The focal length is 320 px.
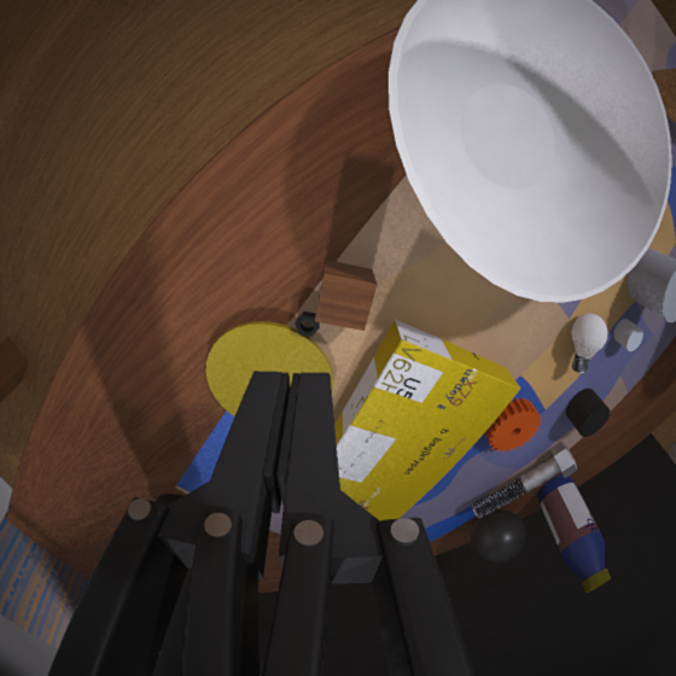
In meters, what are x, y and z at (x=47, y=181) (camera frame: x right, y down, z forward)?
(-1.012, -0.545, 0.679)

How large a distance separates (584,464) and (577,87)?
0.379 m

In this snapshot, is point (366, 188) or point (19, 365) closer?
point (366, 188)

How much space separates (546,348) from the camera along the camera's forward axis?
0.202 meters

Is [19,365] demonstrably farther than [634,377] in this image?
Yes

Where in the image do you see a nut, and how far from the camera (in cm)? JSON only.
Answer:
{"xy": [304, 328], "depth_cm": 19.2}

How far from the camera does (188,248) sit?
17.1cm

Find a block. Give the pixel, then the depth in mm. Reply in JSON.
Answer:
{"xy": [345, 295], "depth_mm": 157}

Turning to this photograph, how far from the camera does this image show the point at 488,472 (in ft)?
0.886

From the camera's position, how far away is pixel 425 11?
7.1 cm

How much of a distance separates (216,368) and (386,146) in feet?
0.571

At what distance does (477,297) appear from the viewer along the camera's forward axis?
7.26 inches

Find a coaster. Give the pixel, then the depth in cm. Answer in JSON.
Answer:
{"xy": [258, 354], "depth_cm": 20.0}

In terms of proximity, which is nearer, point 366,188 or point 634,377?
point 366,188

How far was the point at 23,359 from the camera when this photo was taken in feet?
3.334

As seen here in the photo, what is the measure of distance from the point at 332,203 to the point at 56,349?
1.497 meters

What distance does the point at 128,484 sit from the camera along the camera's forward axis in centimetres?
29.8

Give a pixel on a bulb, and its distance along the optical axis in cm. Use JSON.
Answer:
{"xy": [587, 339], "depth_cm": 17.1}

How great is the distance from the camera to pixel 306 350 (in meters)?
0.199

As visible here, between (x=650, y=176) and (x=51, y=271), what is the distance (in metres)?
1.467

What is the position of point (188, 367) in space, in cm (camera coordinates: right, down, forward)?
(-10.8, 2.1, 21.2)

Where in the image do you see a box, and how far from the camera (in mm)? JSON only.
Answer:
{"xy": [414, 418], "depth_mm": 196}

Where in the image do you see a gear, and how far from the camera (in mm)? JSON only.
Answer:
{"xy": [511, 419], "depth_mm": 215}
